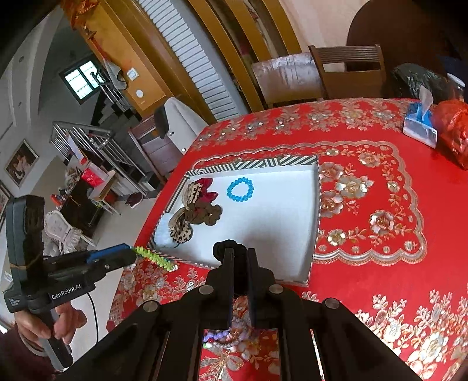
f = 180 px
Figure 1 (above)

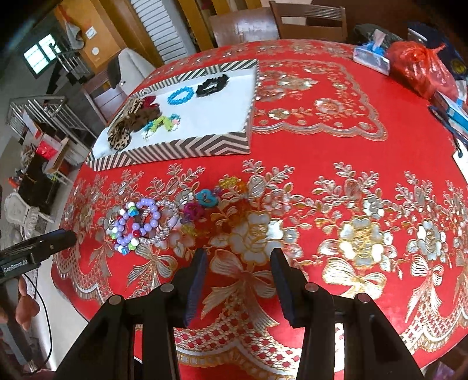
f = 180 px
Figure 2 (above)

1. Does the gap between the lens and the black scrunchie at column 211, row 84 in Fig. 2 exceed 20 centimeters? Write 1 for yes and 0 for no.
1
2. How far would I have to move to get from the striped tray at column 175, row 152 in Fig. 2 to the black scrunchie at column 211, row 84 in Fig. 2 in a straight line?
19.9 centimeters
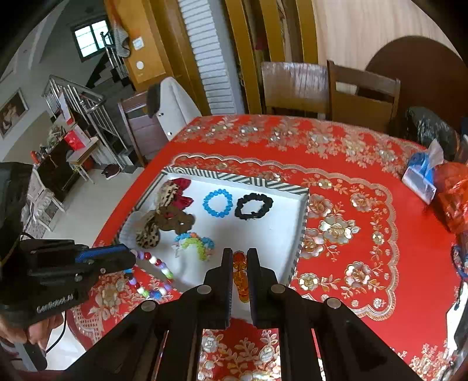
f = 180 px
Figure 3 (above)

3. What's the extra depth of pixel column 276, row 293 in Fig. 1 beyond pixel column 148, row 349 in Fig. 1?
3.1 centimeters
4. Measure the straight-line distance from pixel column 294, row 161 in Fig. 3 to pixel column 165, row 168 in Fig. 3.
30.5 centimeters
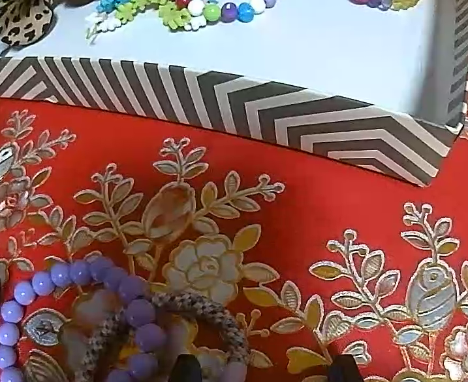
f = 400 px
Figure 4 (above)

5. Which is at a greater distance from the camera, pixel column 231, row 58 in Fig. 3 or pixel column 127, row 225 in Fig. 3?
pixel column 231, row 58 in Fig. 3
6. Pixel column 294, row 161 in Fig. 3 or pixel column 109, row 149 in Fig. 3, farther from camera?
pixel column 109, row 149 in Fig. 3
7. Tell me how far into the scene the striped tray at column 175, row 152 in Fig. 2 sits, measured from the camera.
21.1 centimeters
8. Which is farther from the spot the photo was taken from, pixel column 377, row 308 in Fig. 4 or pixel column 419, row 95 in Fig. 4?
pixel column 419, row 95 in Fig. 4
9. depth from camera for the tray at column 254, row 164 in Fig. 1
36.9 centimeters
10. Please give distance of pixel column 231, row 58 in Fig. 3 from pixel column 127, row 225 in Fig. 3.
110.9 centimeters
